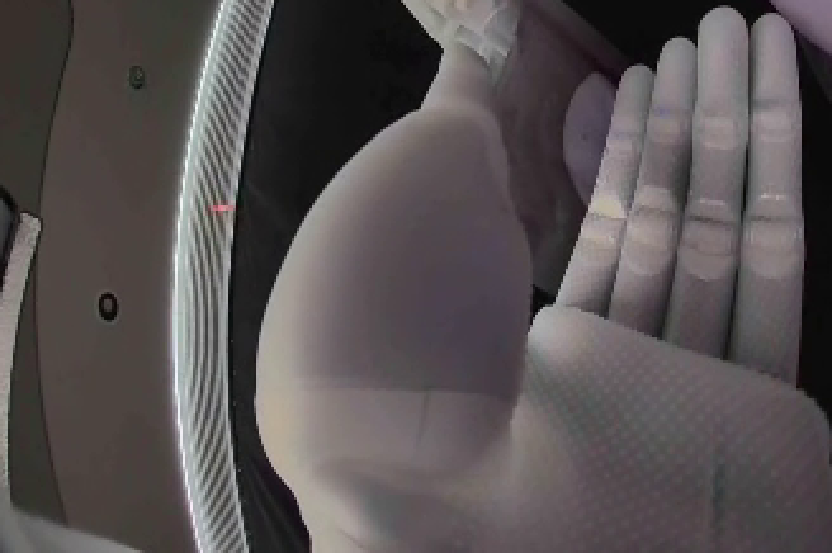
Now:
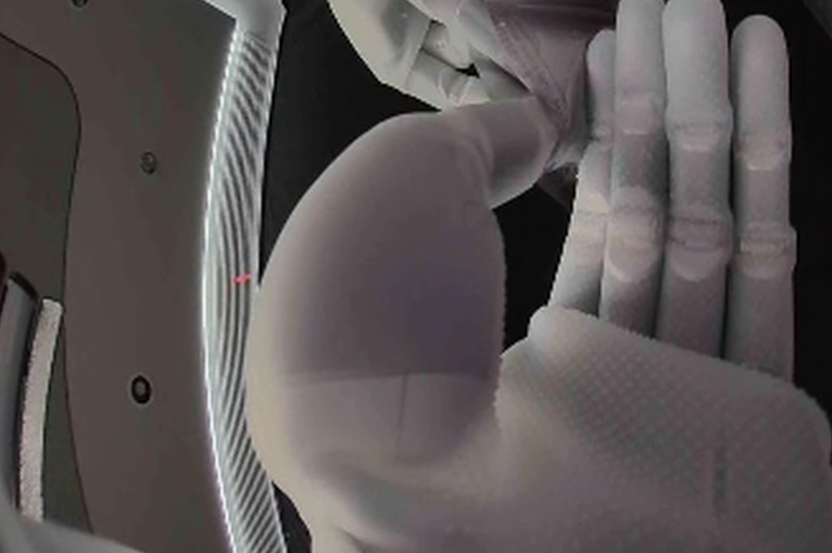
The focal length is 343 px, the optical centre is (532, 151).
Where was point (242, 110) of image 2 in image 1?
[235, 38]
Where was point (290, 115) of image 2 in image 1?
[283, 51]
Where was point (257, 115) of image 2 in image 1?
[250, 46]
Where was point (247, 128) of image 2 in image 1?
[239, 56]
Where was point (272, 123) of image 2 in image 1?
[265, 56]
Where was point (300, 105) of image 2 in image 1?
[295, 43]
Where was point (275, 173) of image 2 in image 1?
[262, 107]
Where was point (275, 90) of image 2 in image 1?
[271, 23]
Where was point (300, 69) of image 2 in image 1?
[299, 7]
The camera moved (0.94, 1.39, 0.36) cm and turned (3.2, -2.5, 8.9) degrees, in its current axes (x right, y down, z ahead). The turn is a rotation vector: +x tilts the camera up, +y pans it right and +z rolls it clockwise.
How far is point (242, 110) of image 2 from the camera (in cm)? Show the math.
Same point in image 1: (235, 38)
Lens distortion: too large to triangulate
Depth ≈ 106.1 cm
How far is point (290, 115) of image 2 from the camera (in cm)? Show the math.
Same point in image 1: (283, 51)
Lens distortion: too large to triangulate
Depth ≈ 107.3 cm
